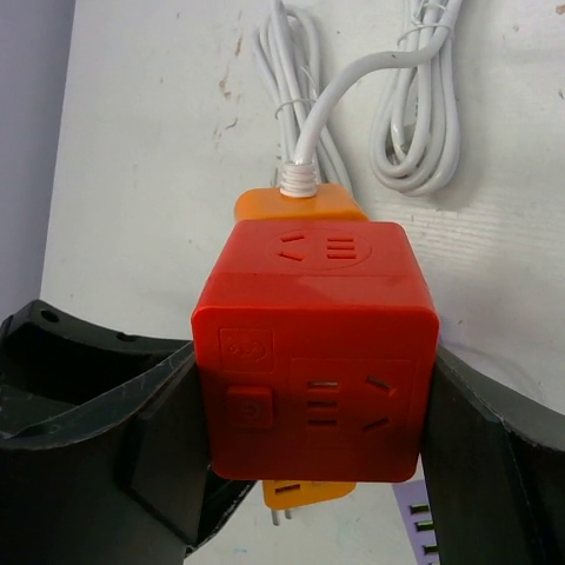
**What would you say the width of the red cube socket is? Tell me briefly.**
It's about 57 millimeters across.

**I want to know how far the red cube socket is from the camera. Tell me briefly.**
The depth is 106 millimeters.

